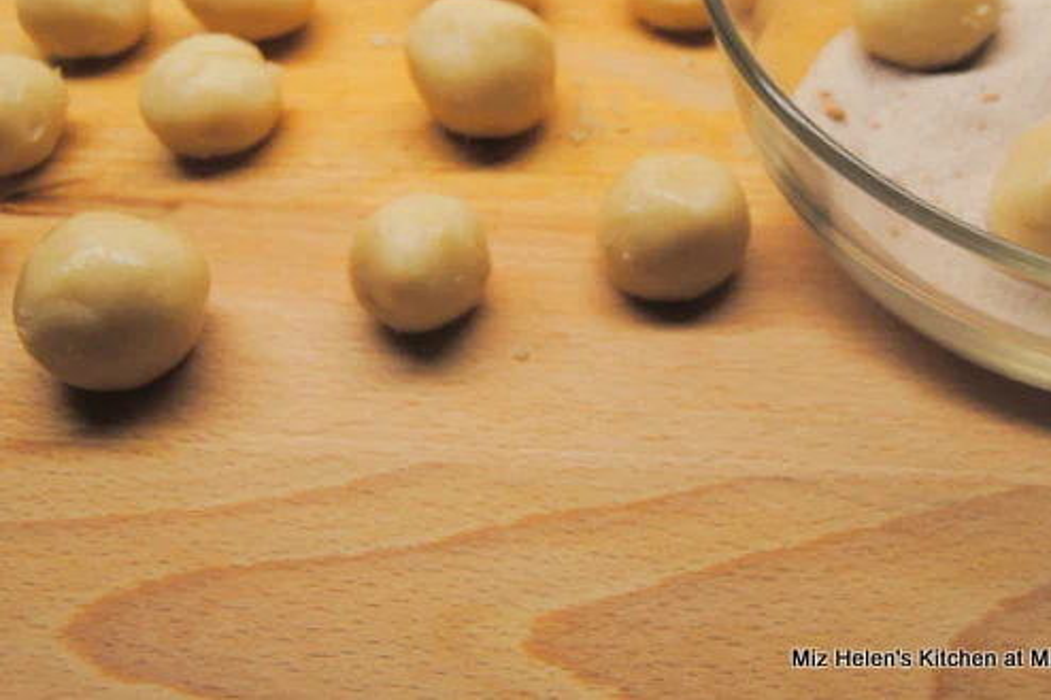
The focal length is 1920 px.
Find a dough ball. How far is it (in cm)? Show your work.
Pixel: (111, 301)
Edges: (15, 322), (209, 279)
Size in pixels = √((209 − 15)² + (322 − 279)²) = 199 px
True size ≈ 3.5 cm
Distance = focal length × true size ÷ size in pixels = 1920 × 3.5 ÷ 199 = 33.8 cm
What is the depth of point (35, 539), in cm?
32.4
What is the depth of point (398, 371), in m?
0.354
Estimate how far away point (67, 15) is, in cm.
40.3
